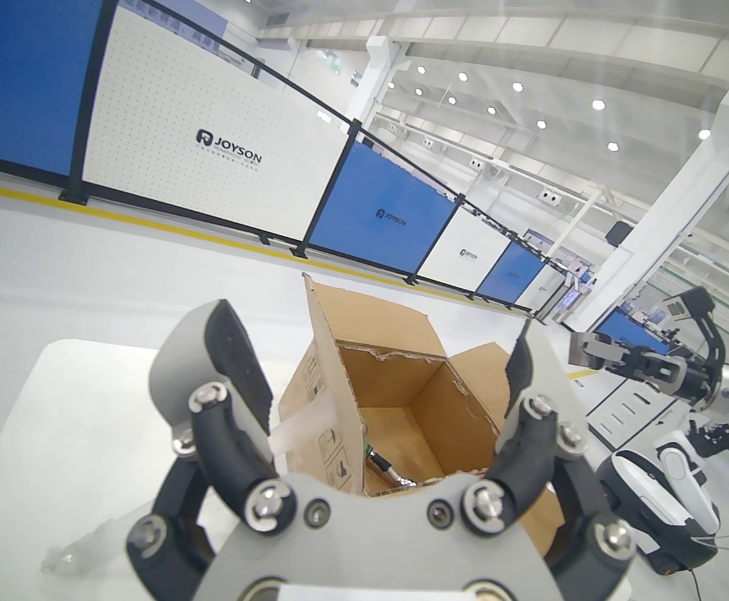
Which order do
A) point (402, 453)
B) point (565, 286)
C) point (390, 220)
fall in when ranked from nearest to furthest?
point (402, 453) < point (390, 220) < point (565, 286)

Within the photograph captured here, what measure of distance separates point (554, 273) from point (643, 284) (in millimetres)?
2169

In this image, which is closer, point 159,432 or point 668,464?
point 159,432

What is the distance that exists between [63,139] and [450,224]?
10.149 feet

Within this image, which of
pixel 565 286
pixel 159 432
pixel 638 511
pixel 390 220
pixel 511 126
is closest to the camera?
pixel 159 432

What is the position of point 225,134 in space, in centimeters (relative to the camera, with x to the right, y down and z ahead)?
(-89.0, -105.7, 189.0)

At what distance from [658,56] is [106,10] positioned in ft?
27.918

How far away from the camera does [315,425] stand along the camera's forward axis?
1.116 feet

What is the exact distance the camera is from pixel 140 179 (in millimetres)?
1843

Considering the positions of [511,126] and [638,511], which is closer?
[638,511]

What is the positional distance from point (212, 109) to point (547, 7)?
8607mm

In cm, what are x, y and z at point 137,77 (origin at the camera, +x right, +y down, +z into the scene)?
(-121.7, -119.1, 153.6)

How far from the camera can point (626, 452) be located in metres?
1.747

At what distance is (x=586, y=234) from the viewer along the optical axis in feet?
23.404

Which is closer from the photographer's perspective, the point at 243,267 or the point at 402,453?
the point at 402,453

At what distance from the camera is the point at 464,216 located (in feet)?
10.643

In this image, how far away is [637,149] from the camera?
6427 millimetres

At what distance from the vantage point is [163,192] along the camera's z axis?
1.946 m

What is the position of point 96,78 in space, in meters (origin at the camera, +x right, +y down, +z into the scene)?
(-1.389, -1.142, 1.463)

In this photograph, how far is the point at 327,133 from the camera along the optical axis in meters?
2.145

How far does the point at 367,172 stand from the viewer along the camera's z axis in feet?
8.098

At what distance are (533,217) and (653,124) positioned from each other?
10.538ft

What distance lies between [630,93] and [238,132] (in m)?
8.460
